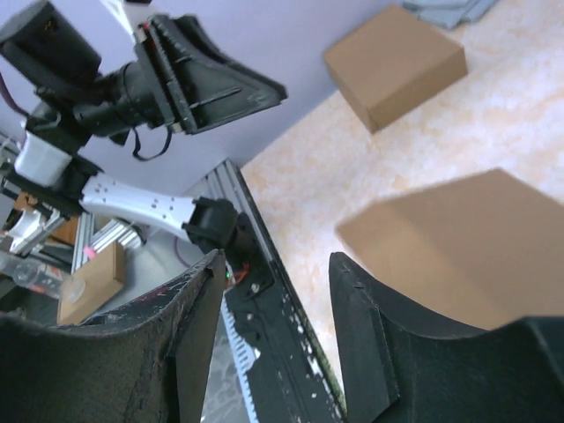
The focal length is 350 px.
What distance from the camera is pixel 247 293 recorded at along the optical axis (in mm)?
611

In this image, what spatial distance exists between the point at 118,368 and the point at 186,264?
729 mm

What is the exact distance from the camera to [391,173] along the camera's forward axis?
1.926 ft

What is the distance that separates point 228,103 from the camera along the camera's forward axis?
0.307 meters

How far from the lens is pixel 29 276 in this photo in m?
0.742

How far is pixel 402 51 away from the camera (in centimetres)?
64.1

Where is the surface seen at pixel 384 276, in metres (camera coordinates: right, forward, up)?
(0.094, 0.316, -0.057)

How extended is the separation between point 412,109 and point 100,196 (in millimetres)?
565

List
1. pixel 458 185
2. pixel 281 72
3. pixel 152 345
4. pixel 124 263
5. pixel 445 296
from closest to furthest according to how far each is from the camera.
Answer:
pixel 152 345 < pixel 445 296 < pixel 458 185 < pixel 281 72 < pixel 124 263

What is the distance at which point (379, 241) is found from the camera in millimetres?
339

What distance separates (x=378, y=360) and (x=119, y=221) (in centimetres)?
97.9

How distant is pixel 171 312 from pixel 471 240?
0.325m

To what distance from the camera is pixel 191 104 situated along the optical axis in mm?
307

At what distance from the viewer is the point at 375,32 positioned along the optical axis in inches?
28.23

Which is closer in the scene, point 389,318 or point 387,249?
point 389,318

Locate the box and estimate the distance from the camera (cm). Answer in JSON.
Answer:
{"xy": [467, 234], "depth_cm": 33.4}

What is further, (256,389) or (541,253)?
(256,389)

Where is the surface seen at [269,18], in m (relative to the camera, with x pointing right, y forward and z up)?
(-0.026, 0.711, 0.407)
